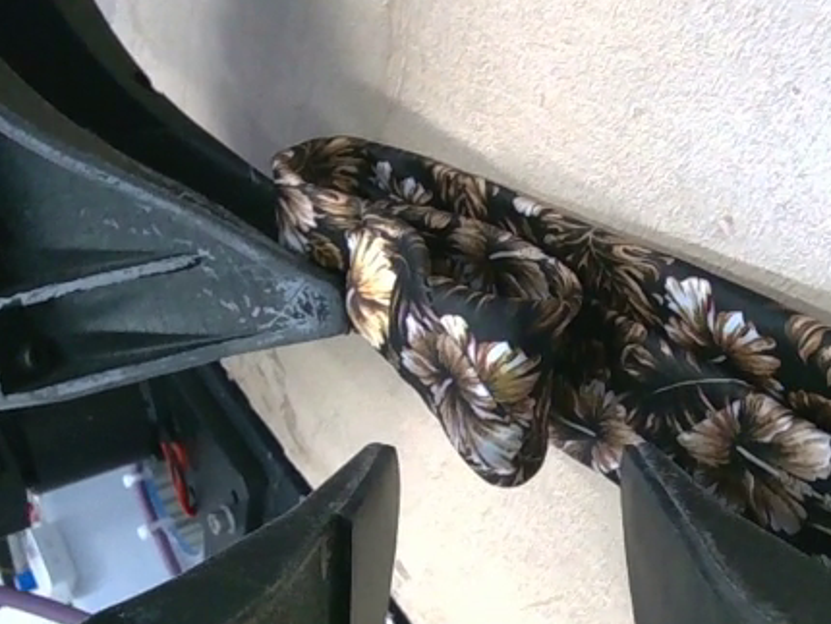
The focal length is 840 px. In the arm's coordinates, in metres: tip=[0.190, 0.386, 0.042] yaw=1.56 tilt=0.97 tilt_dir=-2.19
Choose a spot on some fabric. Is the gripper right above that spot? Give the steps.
Fabric: pixel (567, 340)
Going straight down, the gripper lands at: (520, 454)
Gap right in the image ≈ -0.008 m, after correcting for the viewing angle (in raw pixels, the point is right of the landing spot)
Gap up in the image ≈ 0.015 m
Image right, in the arm's axes = (cos(yaw), sin(yaw)) = (cos(1.56), sin(1.56)) = (0.011, 1.000)
Image up, in the arm's axes = (-sin(yaw), cos(yaw)) = (-1.000, 0.011)
Move = gap right × image right + gap up × image up = -0.008 × (0.011, 1.000) + 0.015 × (-1.000, 0.011) = (-0.015, -0.008) m
New position = tip + move = (0.190, 0.386) + (-0.015, -0.008) = (0.175, 0.378) m
Distance to move = √((-0.015)² + (-0.008)²) = 0.017 m
Lined up (within 0.02 m)? 0.017 < 0.02, so yes
